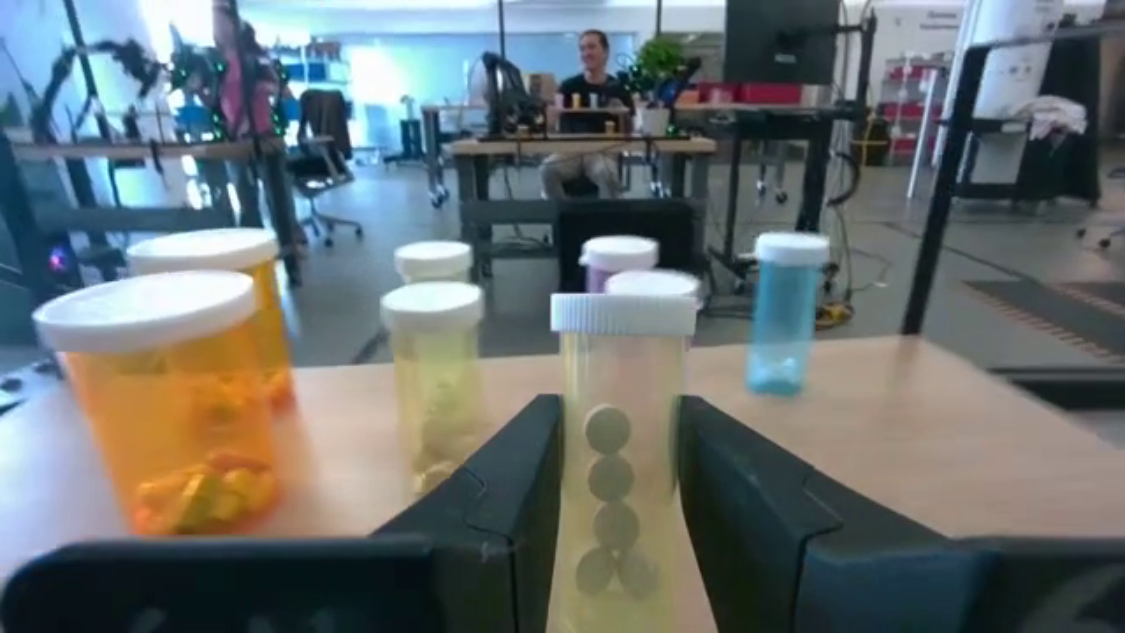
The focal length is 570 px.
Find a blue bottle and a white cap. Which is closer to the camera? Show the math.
Blue bottle: at (791, 254), depth ~ 21.5 cm
White cap: at (137, 313), depth ~ 13.1 cm
Compare the depths: 13.1 < 21.5
Closer to the camera: white cap
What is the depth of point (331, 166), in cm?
373.6
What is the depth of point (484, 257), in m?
3.009
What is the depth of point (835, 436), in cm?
20.4
